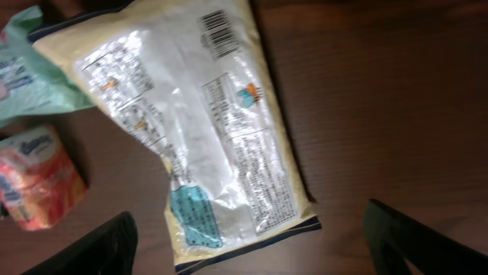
Using screen coordinates where y increases downward, is the dy needed to move a cursor from the packet at pixel column 43, row 188 to the barcode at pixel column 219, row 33 positive or negative?
Answer:
negative
An arrow drawn on the photo from the barcode to the packet at pixel column 43, row 188 points which way horizontally, right or left?
Answer:
left
Suppose the picture is mirrored top-to-bottom. Is the barcode then to the left or right of the packet at pixel column 43, row 188?
Answer:
right
If the robot must leave behind whichever item appears nearer the bottom of the photo, which of the packet at pixel column 43, row 188 or the barcode does it take?
Answer:
the barcode
